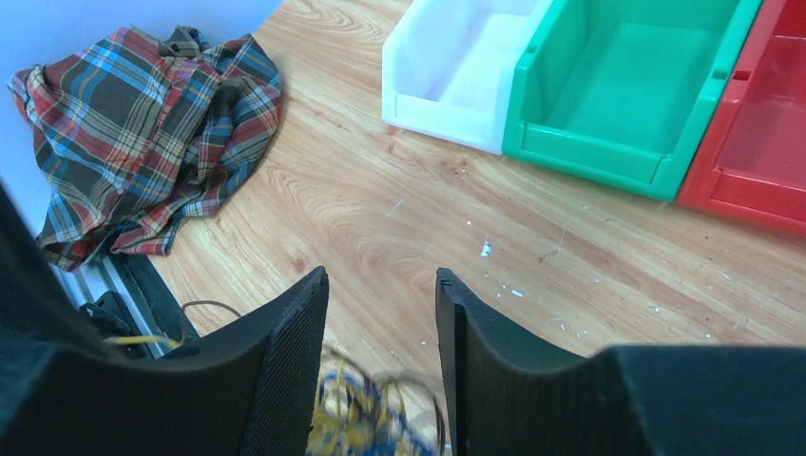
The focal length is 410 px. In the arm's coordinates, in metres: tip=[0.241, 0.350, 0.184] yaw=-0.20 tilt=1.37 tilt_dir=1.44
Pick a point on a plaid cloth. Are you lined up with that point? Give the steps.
Plaid cloth: pixel (143, 133)
Where the gripper would land if it went straight down: (476, 360)
Offset right in the picture ~ -0.307 m
Offset up in the picture ~ 0.229 m
Picture right, in the arm's axes = (cos(yaw), sin(yaw)) = (cos(-0.20), sin(-0.20)) = (0.980, -0.199)
Picture up, in the arm's axes = (-sin(yaw), cos(yaw)) = (0.199, 0.980)
Move = offset right * picture right + offset up * picture up = -0.307 * (0.980, -0.199) + 0.229 * (0.199, 0.980) = (-0.255, 0.286) m
Goal = tip + move = (0.241, 0.350) + (-0.255, 0.286) = (-0.014, 0.636) m
Distance to move = sqrt((-0.255)**2 + 0.286**2) = 0.383 m
Lined up (within 0.02 m)? 0.383 >= 0.02, so no
